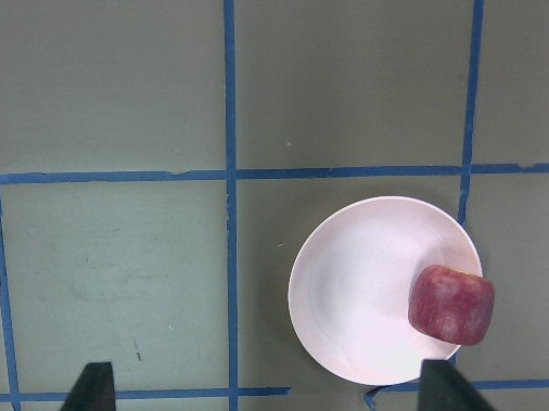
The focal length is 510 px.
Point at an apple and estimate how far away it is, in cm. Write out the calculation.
Position in the image: (450, 305)
Endpoints: (441, 339), (460, 272)
Apparent size = √((460 − 441)² + (339 − 272)²) = 70 px
Physical size ≈ 6.6 cm
Distance from the camera = focal length × physical size / apparent size = 510 × 6.6 / 70 = 48.1 cm
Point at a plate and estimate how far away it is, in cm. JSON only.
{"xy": [356, 291], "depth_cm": 53.7}
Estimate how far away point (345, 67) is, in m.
0.497
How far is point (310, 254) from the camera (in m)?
0.517
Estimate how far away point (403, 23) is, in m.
0.490
